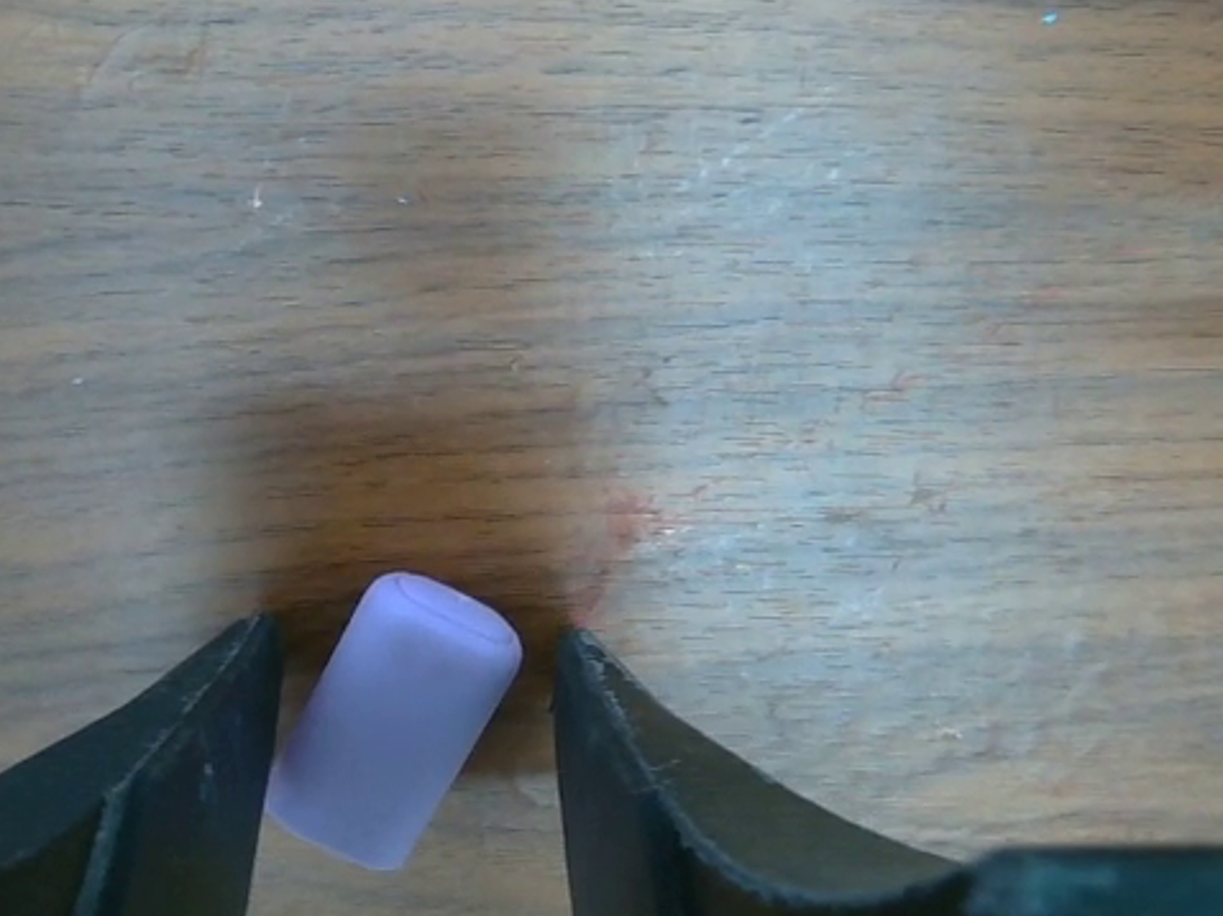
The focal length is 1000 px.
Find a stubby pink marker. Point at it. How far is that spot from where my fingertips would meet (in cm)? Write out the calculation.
Where the fingertips would meet: pixel (414, 646), depth ≈ 14.8 cm
Stubby pink marker: pixel (428, 658), depth ≈ 13.3 cm
Forward = object depth − fingertip depth = 13.3 − 14.8 = -1.5 cm
Right of the fingertips ≈ 0.3 cm
Down from the fingertips ≈ -0.1 cm
Straight-line distance = √(forward² + right² + down²) = √((-1.5)² + 0.3² + (-0.1)²) = 1.5 cm
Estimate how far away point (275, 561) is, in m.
0.146
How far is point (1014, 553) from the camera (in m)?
0.146
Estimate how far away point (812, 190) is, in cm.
13.3
